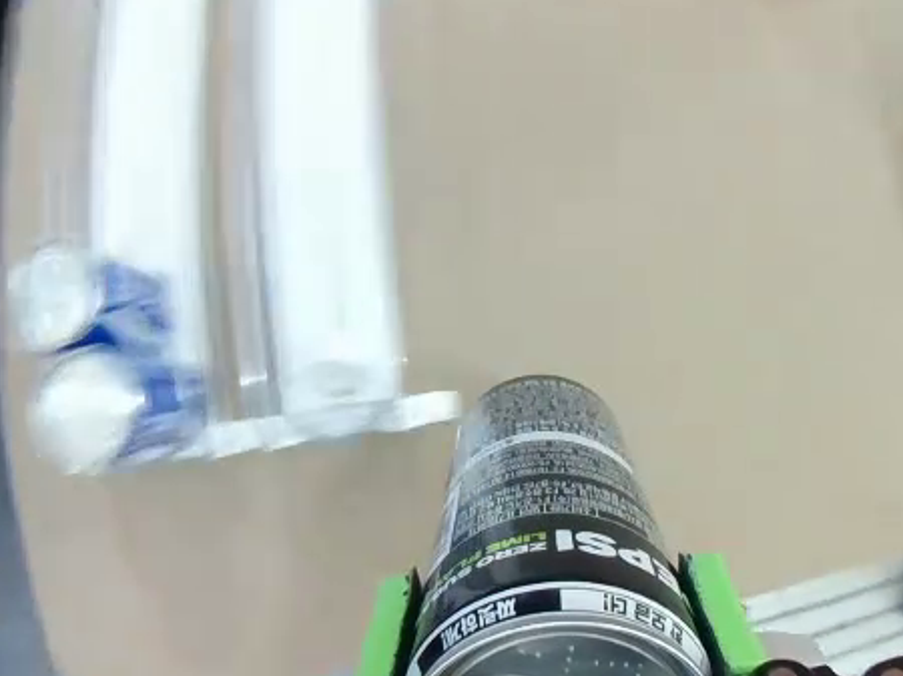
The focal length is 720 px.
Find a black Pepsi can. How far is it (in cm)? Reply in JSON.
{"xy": [542, 504], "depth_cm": 13.6}
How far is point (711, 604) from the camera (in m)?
0.12
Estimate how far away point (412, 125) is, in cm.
43.4
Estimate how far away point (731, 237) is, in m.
0.47
